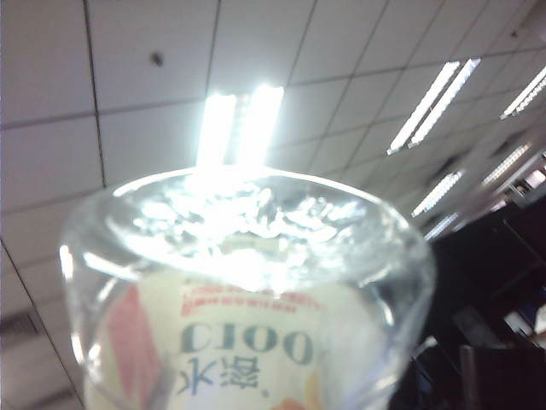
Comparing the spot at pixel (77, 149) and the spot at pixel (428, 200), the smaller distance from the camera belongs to the spot at pixel (77, 149).
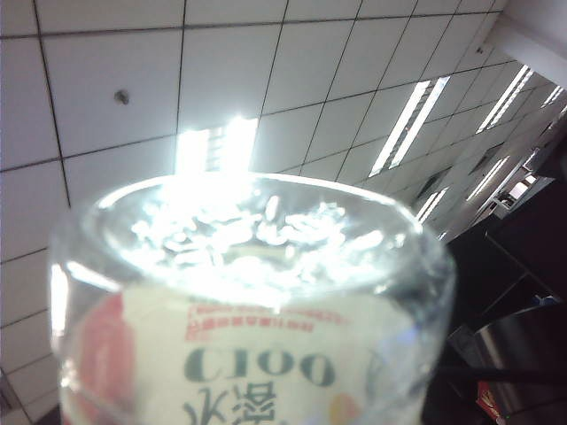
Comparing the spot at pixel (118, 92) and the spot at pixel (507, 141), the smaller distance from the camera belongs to the spot at pixel (118, 92).
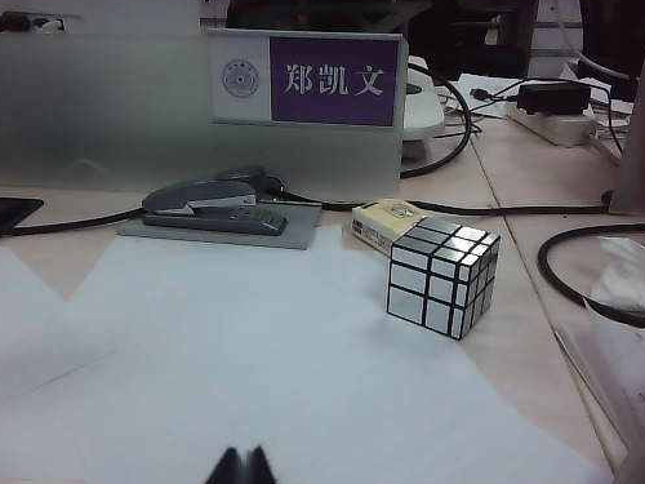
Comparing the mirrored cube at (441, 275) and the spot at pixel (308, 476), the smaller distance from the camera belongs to the spot at pixel (308, 476).
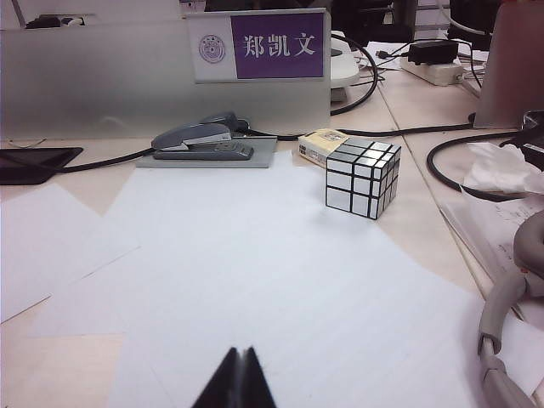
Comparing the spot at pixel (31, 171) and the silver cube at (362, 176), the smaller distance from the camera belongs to the silver cube at (362, 176).
